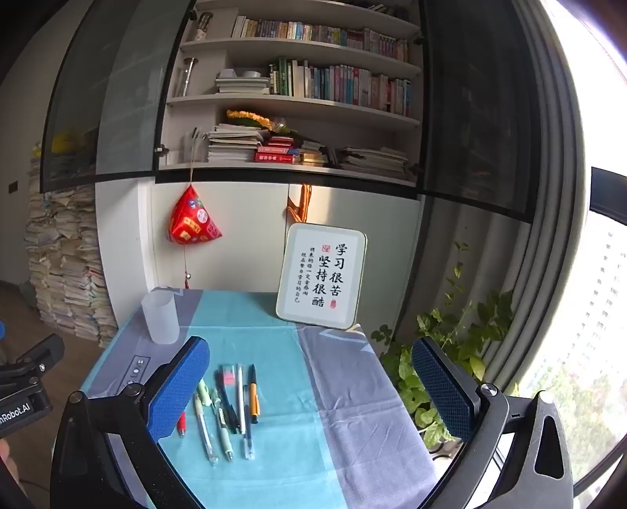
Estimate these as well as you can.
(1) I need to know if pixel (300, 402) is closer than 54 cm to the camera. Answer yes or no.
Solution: Yes
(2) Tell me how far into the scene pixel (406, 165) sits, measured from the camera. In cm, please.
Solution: 91.9 cm
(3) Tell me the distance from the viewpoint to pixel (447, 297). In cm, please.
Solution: 58.4 cm
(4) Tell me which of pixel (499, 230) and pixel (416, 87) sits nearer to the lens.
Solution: Pixel (499, 230)
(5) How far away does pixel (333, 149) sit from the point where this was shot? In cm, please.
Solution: 94.6 cm
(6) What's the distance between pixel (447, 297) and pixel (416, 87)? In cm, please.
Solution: 88.1 cm
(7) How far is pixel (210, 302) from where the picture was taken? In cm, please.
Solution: 60.6 cm
